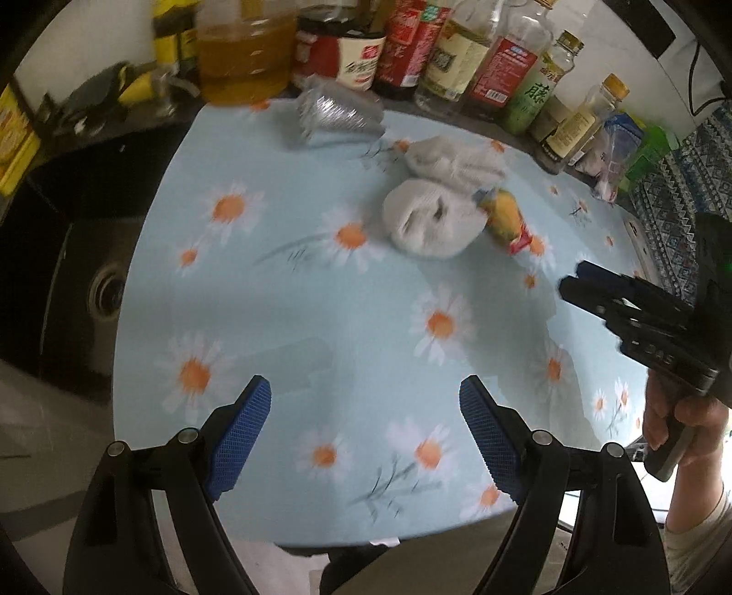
depth of the surface at (307, 251) (centimeters):
20.7
greater camera distance (the surface at (132, 401), the surface at (230, 226)):
surface at (230, 226)
the surface at (194, 338) depth (centimeters):
17.0
closer: the surface at (239, 331) or the surface at (393, 196):
surface at (239, 331)
